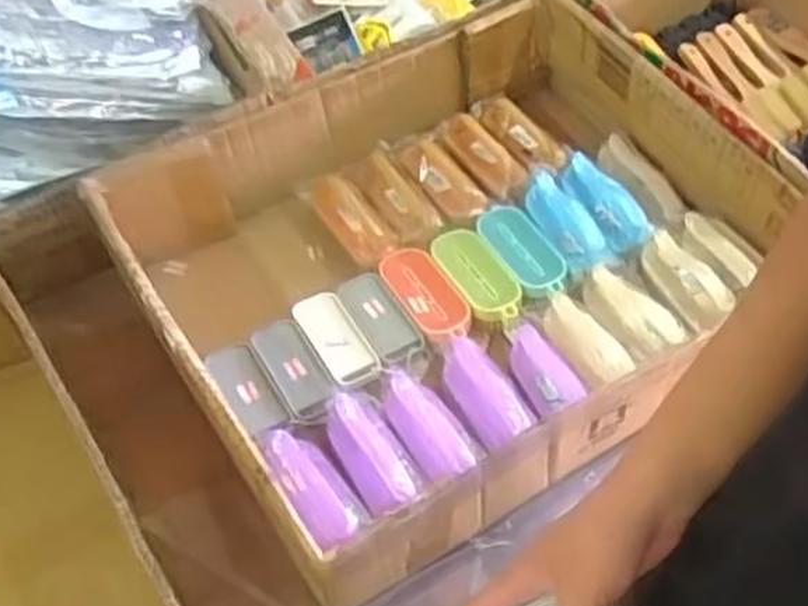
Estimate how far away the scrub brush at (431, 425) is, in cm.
81.0
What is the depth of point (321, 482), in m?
0.748
